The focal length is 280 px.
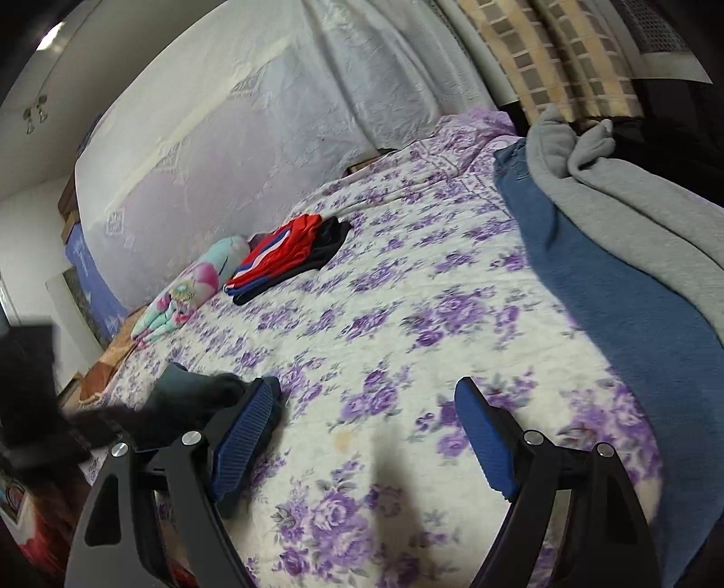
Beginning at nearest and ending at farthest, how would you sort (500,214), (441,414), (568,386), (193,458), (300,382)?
(193,458) → (568,386) → (441,414) → (300,382) → (500,214)

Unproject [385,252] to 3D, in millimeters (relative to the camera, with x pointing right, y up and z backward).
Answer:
(31, 82, -410)

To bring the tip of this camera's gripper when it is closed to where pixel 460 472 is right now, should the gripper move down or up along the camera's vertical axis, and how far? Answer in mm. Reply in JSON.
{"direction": "down", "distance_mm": 43}

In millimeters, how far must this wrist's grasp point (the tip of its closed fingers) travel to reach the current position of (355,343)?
121

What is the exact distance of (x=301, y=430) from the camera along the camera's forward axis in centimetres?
18.5

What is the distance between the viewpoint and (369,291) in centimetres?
32.7

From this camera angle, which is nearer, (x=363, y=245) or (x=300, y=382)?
(x=300, y=382)

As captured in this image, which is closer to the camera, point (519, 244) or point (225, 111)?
point (519, 244)

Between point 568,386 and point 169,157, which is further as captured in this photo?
point 169,157

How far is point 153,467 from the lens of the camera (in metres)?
0.055

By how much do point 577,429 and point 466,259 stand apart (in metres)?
0.210

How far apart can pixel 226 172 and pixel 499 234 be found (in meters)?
0.971

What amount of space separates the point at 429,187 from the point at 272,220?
0.597 meters

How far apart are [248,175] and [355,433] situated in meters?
0.982

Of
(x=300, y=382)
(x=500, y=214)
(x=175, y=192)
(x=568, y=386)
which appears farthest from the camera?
(x=175, y=192)

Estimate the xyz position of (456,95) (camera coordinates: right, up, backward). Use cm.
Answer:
(29.9, 69.0, -67.3)

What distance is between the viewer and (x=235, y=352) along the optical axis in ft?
1.189

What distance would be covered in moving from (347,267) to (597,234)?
1.133ft

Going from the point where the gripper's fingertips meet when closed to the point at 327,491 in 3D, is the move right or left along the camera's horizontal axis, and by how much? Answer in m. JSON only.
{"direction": "left", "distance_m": 0.022}

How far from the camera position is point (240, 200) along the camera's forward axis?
0.915m

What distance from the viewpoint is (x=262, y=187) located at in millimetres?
882

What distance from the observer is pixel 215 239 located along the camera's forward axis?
3.257 feet

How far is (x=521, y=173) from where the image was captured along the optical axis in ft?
0.903

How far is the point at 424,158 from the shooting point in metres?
0.705

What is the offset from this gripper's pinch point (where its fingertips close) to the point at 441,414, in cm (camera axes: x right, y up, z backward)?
(4.3, -2.4, -1.6)

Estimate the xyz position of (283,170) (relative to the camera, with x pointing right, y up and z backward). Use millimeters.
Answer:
(-274, 464, -837)

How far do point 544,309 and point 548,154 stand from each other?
0.217m
